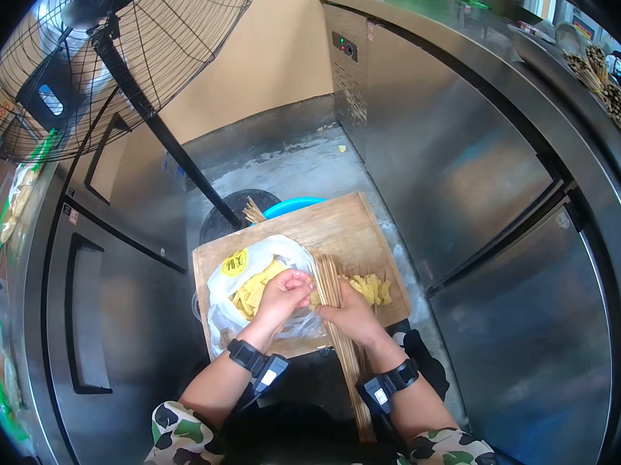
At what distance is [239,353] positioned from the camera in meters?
0.30

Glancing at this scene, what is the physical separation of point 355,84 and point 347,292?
0.71 metres

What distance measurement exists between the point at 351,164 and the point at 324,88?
0.40 m

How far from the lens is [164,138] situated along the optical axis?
488mm

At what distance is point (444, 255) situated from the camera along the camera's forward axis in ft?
1.74

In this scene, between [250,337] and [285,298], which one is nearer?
[250,337]

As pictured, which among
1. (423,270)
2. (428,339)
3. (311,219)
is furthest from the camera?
(428,339)

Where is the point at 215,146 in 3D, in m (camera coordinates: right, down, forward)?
(-0.480, -0.437, 1.093)

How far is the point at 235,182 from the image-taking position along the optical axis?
3.851 feet

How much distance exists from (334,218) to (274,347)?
13.47 inches

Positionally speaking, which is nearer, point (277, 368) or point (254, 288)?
point (277, 368)

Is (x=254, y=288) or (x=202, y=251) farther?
(x=202, y=251)

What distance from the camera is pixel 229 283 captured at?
0.47 metres

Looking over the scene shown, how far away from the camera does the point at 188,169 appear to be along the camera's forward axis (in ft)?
2.01

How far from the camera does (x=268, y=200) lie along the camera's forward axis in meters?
1.04

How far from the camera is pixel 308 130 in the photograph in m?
1.18

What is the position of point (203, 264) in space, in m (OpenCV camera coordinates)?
(-0.285, 0.085, 0.588)

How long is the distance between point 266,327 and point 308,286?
104 millimetres

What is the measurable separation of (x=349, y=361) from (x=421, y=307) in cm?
59.9

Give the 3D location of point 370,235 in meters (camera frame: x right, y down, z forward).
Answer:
(0.141, 0.006, 0.554)

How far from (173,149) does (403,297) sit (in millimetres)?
679

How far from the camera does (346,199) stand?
0.61 metres

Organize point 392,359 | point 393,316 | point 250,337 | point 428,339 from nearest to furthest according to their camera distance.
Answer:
point 392,359, point 250,337, point 393,316, point 428,339
